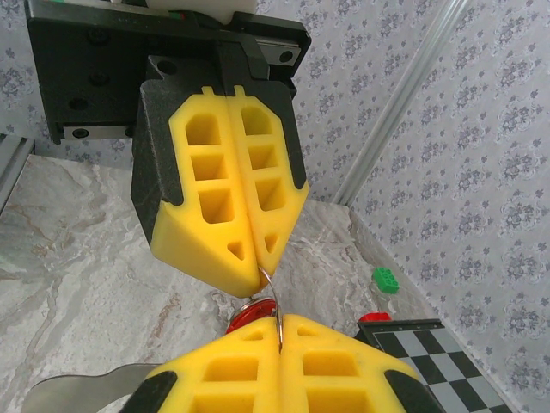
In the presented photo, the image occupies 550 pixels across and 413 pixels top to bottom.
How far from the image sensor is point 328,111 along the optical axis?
2.564ft

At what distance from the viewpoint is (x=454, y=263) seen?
660 mm

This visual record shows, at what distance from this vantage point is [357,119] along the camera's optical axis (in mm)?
819

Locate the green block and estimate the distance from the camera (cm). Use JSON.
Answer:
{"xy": [385, 280], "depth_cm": 63.9}

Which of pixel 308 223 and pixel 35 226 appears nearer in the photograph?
pixel 35 226

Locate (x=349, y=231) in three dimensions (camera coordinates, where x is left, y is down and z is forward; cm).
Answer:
(-17.1, 5.6, 78.7)

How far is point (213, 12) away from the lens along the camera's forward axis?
0.444 feet

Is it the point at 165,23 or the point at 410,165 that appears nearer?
the point at 165,23

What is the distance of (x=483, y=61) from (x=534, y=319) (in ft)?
1.598

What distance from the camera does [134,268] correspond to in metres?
0.454

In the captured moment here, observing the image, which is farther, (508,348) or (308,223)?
(308,223)

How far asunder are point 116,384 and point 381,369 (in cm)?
34.2

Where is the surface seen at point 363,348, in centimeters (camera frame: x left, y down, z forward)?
(-1.9, 3.1, 7.2)

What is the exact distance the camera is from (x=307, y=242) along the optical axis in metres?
0.677

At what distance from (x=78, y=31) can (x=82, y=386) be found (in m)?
0.329

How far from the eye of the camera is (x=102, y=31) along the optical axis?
0.322 feet

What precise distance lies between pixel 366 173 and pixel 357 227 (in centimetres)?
16.6

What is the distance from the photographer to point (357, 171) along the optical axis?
0.901m
